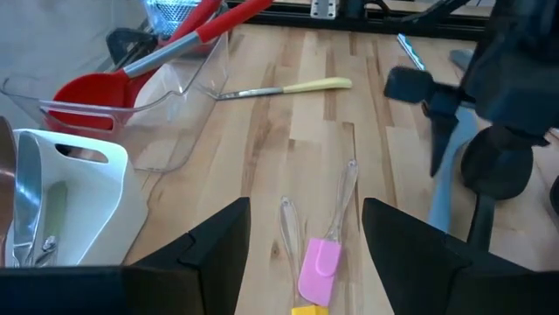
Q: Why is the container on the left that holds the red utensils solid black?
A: It's actually clear, not black.
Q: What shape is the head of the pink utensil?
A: It is a flat, roughly rectangular blade with rounded corners.
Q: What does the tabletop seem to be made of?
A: Light-coloured wood
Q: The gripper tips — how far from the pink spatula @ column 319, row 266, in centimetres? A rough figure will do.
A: 17 centimetres
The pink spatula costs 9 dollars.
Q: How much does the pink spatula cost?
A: The pink spatula costs 9 dollars.
